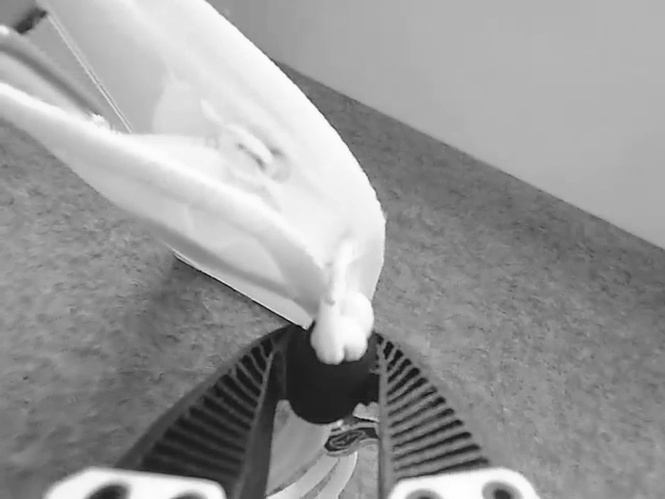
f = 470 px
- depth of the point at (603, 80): 39.8 cm
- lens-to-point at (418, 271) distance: 33.3 cm
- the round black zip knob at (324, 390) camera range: 10.9 cm
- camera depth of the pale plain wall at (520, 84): 42.6 cm
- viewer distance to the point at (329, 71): 50.6 cm
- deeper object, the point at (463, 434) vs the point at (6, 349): the point at (6, 349)
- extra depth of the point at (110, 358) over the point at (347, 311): 12.0 cm
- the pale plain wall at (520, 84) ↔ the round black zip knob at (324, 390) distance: 40.0 cm
